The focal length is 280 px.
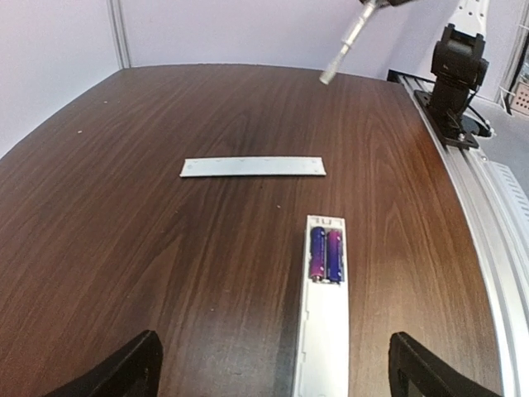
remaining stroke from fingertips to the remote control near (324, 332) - 0.04 meters
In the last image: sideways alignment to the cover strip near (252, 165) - 0.02 meters to the left
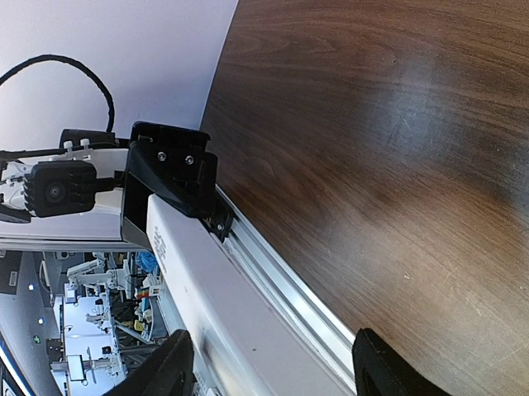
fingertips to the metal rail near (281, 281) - 0.28 meters
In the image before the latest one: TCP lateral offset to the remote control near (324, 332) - 0.03 meters to the right
